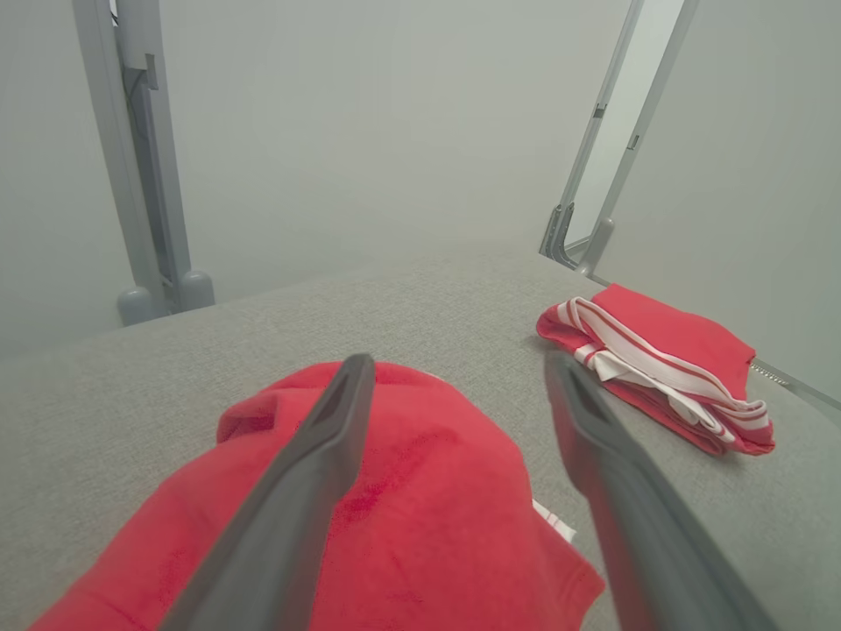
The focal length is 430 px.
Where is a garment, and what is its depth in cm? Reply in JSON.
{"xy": [667, 358], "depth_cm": 31.7}
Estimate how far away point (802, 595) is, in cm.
23.8
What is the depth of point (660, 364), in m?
0.319
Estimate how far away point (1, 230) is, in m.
0.405
